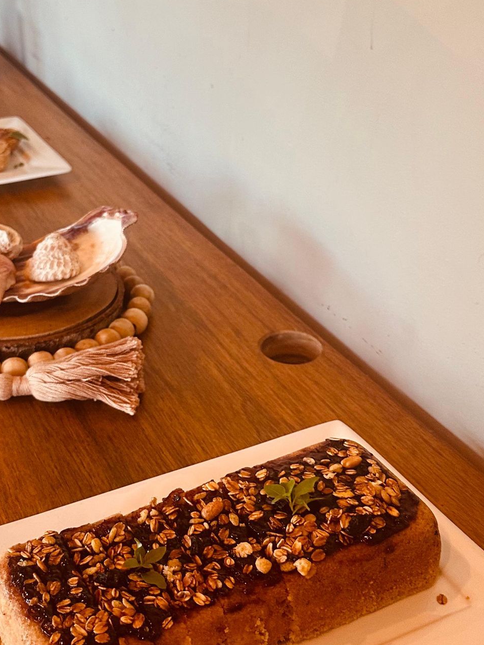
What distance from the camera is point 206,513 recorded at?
63 cm

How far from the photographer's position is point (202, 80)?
1.18 metres

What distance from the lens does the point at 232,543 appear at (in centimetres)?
61

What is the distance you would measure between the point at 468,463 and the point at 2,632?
435mm

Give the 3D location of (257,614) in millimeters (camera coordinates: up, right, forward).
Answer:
(-191, 10, 586)

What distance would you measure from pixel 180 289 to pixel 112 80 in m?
0.54

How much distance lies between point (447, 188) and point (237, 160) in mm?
388

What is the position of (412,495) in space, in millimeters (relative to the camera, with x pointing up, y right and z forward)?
(-127, 123, 667)

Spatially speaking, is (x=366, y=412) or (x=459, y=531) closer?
(x=459, y=531)

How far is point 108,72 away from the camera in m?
1.46

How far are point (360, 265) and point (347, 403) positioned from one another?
0.16 m

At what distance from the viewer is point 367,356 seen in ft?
3.23

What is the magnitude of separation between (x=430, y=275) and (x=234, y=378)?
21cm

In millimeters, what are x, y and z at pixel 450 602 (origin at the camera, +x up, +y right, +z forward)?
(-200, 148, 648)

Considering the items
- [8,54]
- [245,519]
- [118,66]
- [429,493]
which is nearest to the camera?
[245,519]

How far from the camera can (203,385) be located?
2.94 feet

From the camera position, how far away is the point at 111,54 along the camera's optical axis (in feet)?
4.68

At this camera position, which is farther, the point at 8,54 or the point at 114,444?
the point at 8,54

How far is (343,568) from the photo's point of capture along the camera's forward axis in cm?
61

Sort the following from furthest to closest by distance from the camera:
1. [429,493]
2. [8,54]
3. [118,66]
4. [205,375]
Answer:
[8,54] > [118,66] > [205,375] > [429,493]

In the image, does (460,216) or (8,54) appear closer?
(460,216)

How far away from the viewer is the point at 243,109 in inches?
43.4

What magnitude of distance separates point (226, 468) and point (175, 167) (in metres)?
0.66
